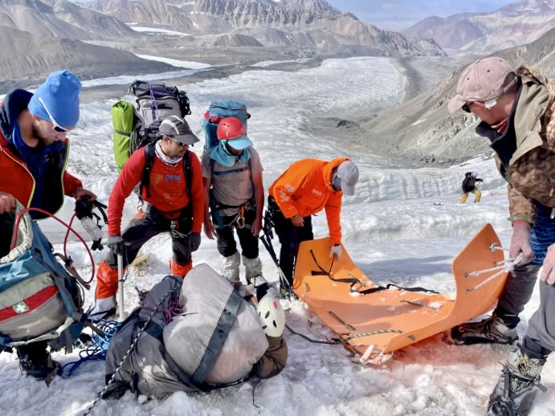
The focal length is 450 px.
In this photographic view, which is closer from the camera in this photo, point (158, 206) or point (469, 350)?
point (469, 350)

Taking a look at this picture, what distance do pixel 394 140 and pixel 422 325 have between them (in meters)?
14.2

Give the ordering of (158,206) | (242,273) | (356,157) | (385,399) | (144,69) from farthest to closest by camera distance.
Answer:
(144,69) → (356,157) → (242,273) → (158,206) → (385,399)

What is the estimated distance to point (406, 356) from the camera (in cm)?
285

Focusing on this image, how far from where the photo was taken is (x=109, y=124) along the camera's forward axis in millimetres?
16062

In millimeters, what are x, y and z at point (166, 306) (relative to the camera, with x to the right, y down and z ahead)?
(-626, 555, 2552)

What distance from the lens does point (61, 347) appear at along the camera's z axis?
245cm

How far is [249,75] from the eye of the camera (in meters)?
31.9

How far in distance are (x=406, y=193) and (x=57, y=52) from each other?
4709 centimetres

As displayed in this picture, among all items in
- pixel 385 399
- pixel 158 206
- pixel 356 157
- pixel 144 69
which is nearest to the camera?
pixel 385 399

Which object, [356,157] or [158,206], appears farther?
[356,157]

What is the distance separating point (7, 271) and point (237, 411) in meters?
1.32

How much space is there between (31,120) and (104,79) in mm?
29549

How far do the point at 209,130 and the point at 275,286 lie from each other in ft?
5.26

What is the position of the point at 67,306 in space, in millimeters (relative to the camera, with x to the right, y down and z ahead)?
(-1085, 507, 2327)

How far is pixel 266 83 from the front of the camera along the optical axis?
1229 inches

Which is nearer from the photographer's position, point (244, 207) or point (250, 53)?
point (244, 207)

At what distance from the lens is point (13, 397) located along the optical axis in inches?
96.7

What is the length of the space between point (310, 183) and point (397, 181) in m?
6.32

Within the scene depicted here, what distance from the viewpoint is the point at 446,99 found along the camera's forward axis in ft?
56.4

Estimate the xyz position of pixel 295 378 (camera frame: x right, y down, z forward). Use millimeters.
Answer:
(108, 997, 2647)

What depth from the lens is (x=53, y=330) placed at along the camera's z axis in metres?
2.32

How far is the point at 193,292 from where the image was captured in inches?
97.4
